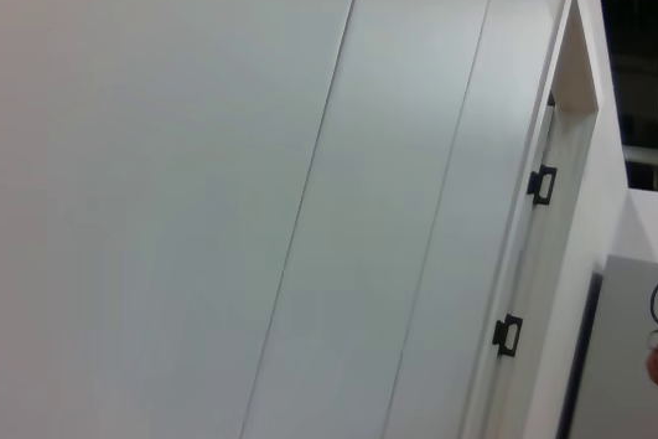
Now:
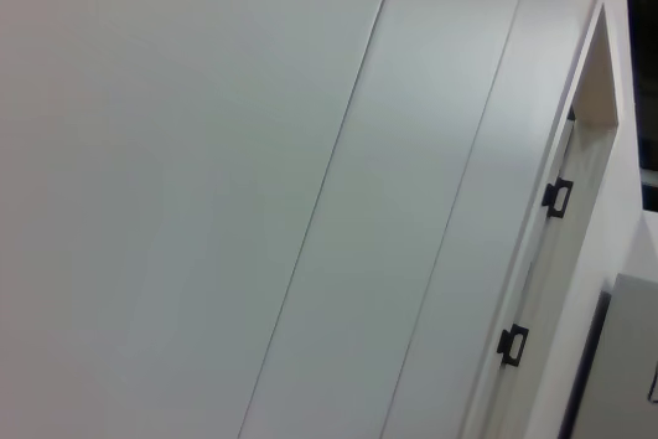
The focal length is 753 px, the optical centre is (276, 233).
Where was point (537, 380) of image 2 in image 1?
[534, 367]
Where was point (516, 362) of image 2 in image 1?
[512, 352]
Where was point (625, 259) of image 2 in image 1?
[613, 240]
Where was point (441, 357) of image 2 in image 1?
[437, 356]
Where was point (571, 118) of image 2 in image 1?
[551, 104]
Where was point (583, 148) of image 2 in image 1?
[564, 133]
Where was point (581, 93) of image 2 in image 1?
[559, 79]
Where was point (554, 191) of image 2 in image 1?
[538, 179]
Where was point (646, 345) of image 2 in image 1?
[640, 324]
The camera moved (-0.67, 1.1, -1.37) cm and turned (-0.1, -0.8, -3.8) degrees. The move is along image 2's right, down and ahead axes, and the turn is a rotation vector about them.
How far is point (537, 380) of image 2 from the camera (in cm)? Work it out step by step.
In image 1: (534, 367)
Lens distortion: small
Corrected for the turn = (534, 367) rotated by (0.1, 0.8, 3.8) degrees = (536, 384)
Disparity in y = 384 - 380 = 4 px, too small to triangulate
Depth by eye: about 231.2 cm
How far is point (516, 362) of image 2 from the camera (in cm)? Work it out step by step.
In image 1: (512, 352)
Lens distortion: small
Corrected for the turn = (512, 352) rotated by (0.1, 0.8, 3.8) degrees = (515, 367)
Disparity in y = 367 - 362 = 5 px, too small to triangulate
Depth by eye: about 234.6 cm
